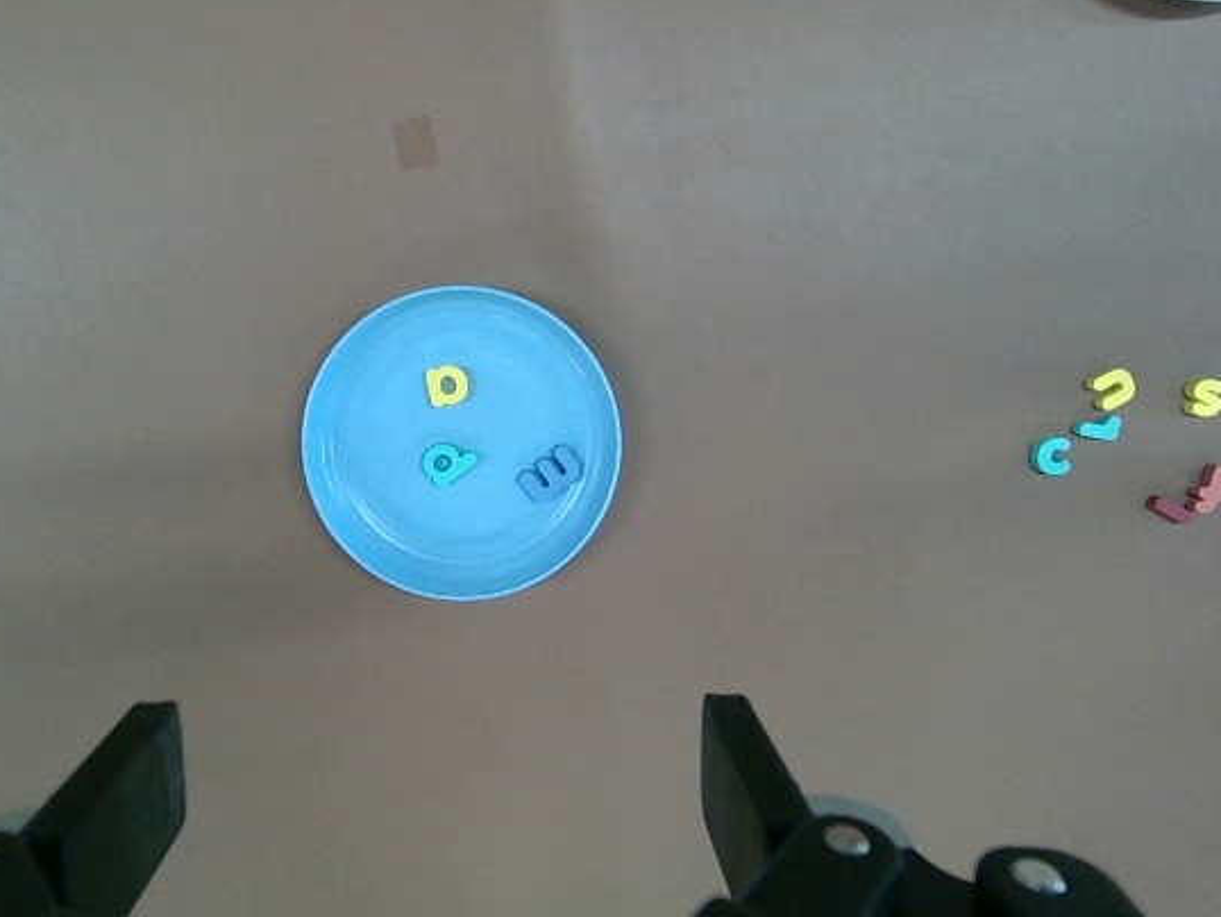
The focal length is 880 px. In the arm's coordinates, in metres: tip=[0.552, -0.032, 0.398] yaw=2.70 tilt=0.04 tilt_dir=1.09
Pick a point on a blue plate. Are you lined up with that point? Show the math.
Blue plate: pixel (461, 423)
Where the gripper would land: (487, 398)
Error right in the picture ≈ -0.017 m
Error up in the picture ≈ -0.016 m
Picture right, in the arm's axes = (cos(yaw), sin(yaw)) = (cos(2.70), sin(2.70)) = (-0.904, 0.427)
Picture up, in the arm's axes = (-sin(yaw), cos(yaw)) = (-0.427, -0.904)
Move = error right × picture right + error up × picture up = -0.017 × (-0.904, 0.427) + (-0.016) × (-0.427, -0.904) = (0.022, 0.007) m
Goal = tip + move = (0.552, -0.032) + (0.022, 0.007) = (0.574, -0.025) m
Length of the move = √(0.022² + 0.007²) = 0.023 m
Lined up (within 0.02 m)? 0.023 ≥ 0.02, so no
